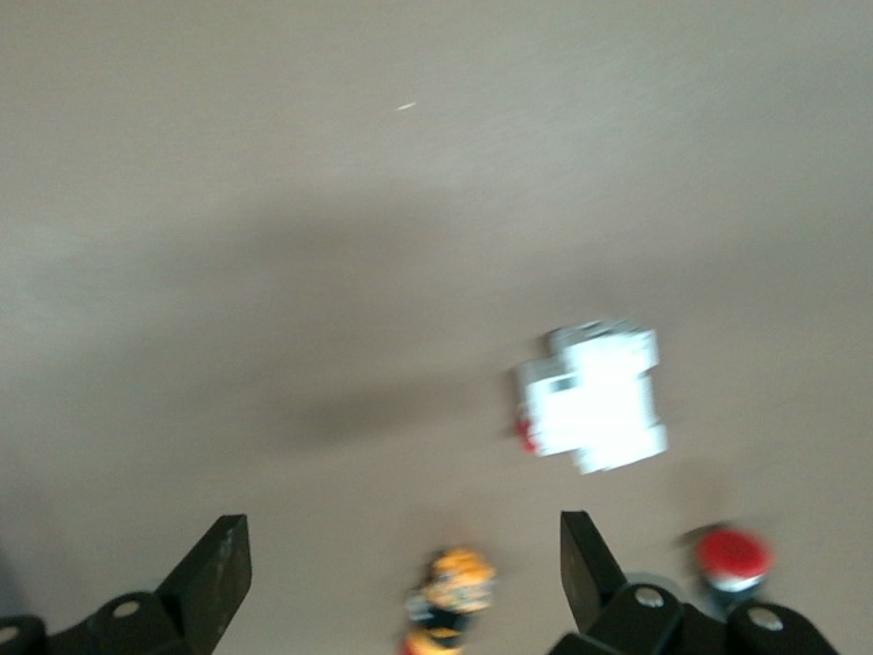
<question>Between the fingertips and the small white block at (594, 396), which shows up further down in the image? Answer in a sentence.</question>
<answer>In the image, the fingertips appear further down.</answer>
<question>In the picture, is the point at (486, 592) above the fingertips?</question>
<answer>No.</answer>
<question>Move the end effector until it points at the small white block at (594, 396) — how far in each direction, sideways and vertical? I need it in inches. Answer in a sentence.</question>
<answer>Move the gripper 3.8 inches to the right and 0.4 inches up.</answer>
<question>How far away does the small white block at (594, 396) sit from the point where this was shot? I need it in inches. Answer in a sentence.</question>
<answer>That's 11.3 inches.</answer>
